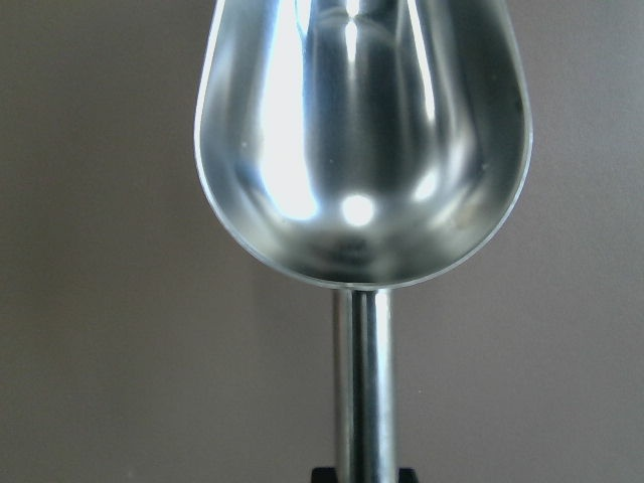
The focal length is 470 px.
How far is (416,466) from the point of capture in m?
0.258

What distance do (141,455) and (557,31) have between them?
312 millimetres

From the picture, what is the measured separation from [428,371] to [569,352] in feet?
0.248

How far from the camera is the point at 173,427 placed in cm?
25.7

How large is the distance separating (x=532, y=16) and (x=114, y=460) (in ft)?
1.054

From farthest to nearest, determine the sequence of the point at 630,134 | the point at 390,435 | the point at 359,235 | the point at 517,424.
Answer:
the point at 517,424 > the point at 630,134 > the point at 359,235 > the point at 390,435

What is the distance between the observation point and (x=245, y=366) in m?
0.252

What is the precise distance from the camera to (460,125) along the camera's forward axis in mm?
145

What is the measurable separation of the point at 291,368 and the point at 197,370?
5.1cm

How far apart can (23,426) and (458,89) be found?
0.281m

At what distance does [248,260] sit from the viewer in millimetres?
244

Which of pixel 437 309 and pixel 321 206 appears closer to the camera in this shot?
pixel 321 206

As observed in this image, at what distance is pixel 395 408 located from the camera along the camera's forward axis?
0.828ft

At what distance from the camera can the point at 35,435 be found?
0.259 metres

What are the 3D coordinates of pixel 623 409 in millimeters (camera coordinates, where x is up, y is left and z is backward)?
(-92, -163, -252)

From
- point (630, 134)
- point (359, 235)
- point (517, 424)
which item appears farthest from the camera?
point (517, 424)

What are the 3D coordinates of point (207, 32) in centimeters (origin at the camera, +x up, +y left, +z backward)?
(10.2, 5.7, -22.9)

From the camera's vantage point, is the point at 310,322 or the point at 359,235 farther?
the point at 310,322

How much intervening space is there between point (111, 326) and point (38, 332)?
4.0cm

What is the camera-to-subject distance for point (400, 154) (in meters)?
0.142

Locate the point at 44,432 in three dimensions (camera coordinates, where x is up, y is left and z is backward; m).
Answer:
(-0.107, 0.155, -0.258)

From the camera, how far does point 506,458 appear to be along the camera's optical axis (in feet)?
0.841

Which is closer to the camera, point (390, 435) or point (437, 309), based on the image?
point (390, 435)
